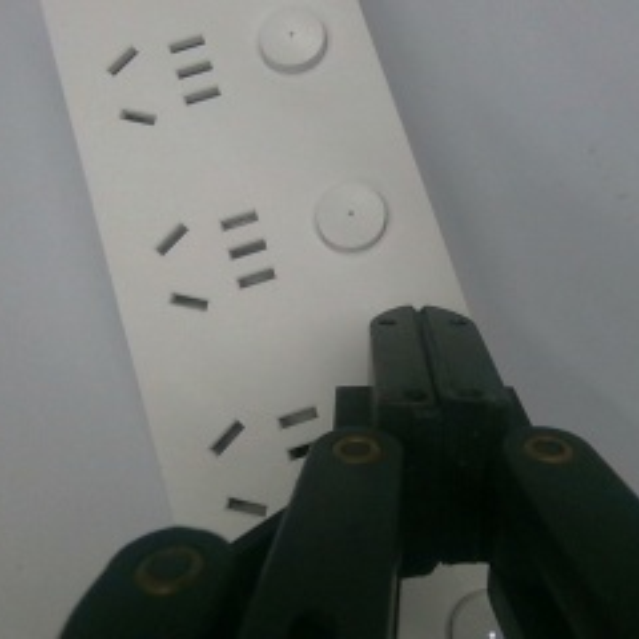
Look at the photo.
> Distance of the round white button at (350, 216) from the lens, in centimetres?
12 cm
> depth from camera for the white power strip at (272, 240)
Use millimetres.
117 mm
